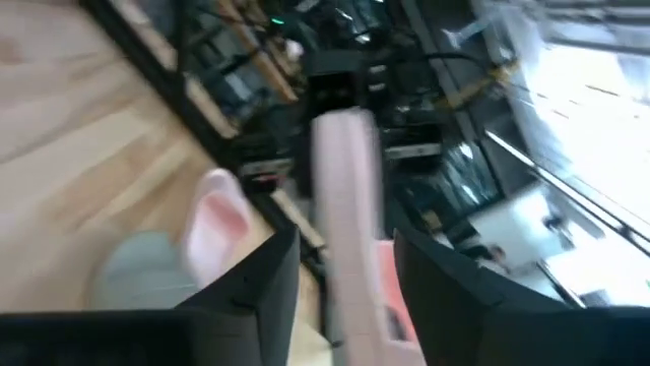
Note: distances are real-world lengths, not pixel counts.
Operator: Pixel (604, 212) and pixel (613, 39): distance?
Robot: Approx. 1.50 meters.
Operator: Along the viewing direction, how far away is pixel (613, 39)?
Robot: Approx. 2.84 meters.
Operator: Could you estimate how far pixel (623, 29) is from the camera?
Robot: Approx. 2.75 meters.
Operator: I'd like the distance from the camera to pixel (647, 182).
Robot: Approx. 2.82 meters.
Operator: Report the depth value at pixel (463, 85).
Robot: Approx. 4.02 meters.
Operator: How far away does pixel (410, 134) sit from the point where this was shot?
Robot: Approx. 0.29 meters.
